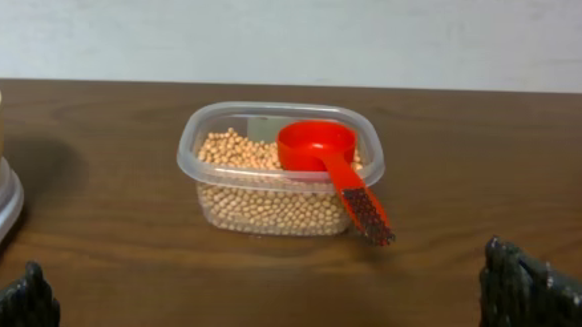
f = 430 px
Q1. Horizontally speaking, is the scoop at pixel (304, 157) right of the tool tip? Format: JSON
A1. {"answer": true}

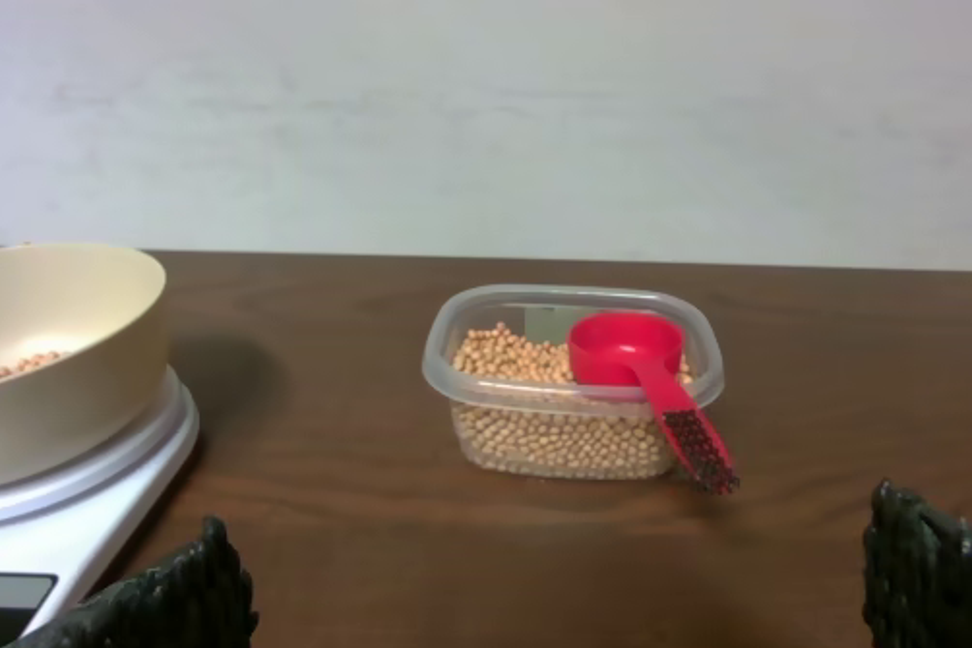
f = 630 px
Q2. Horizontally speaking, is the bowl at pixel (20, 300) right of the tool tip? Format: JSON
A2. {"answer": false}

